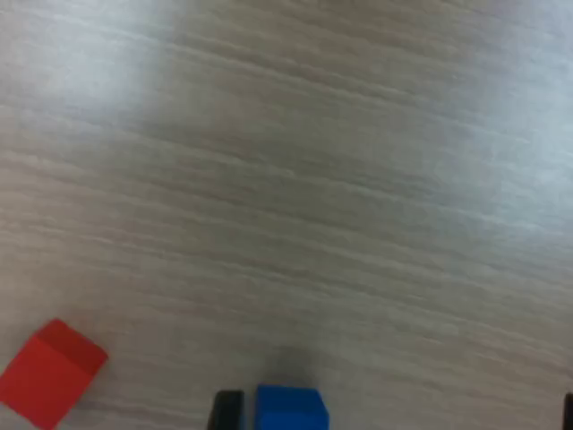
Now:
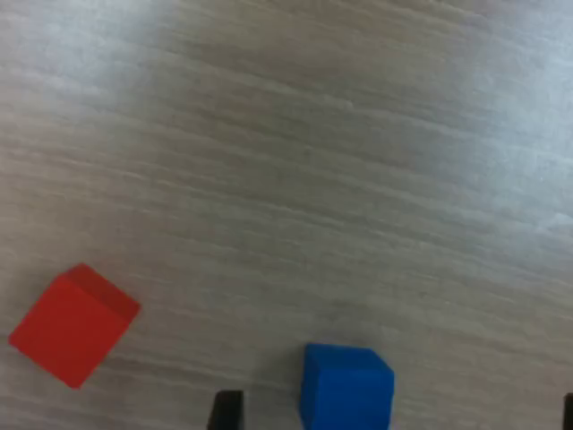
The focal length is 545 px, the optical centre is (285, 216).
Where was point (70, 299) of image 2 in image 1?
[41, 357]
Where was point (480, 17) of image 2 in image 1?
[408, 94]
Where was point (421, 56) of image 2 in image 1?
[355, 130]
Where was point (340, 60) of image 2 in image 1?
[283, 135]
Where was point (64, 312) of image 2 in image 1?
[36, 367]
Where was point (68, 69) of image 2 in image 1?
[41, 149]
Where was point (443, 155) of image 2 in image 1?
[377, 215]
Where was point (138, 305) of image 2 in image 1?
[106, 355]
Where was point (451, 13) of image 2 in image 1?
[382, 91]
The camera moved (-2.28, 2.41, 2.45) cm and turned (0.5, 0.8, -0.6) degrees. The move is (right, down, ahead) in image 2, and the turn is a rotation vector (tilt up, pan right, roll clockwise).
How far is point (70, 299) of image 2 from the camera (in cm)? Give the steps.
Same point in image 1: (41, 357)
Lens distortion: small
Corrected for the turn = (41, 357) rotated by (-0.5, -0.8, 0.6) degrees = (30, 360)
Disparity in y = 360 - 299 = 61 px
Pixels from centre = 360 - 216 = 144 px
Depth = (focal length · move down - pixels from centre · move ahead) / disparity = (545 · 2.41 - 144 · 2.45) / 61 = (1313.45 - 352.8) / 61 = 960.65 / 61 = 15.7 cm
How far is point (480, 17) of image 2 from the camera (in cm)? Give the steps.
Same point in image 1: (408, 94)
Lens distortion: small
Corrected for the turn = (408, 94) rotated by (-0.5, -0.8, 0.6) degrees = (401, 101)
Disparity in y = 101 - 17 = 84 px
Pixels from centre = 101 - 216 = -115 px
Depth = (focal length · move down - pixels from centre · move ahead) / disparity = (545 · 2.41 - (-115) · 2.45) / 84 = (1313.45 - (-281.75)) / 84 = 1595.2 / 84 = 19.0 cm
